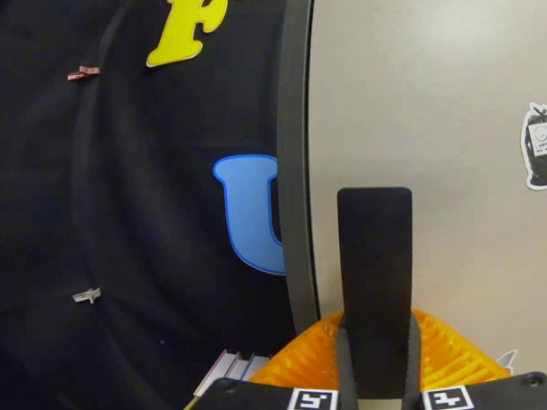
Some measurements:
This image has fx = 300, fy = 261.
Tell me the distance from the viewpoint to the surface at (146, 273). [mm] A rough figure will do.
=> 707
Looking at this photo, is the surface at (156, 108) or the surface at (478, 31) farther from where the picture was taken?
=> surface at (156, 108)
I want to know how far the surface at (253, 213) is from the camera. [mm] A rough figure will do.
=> 654
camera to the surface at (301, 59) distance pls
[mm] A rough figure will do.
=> 133
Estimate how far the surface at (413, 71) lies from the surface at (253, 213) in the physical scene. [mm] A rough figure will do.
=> 557
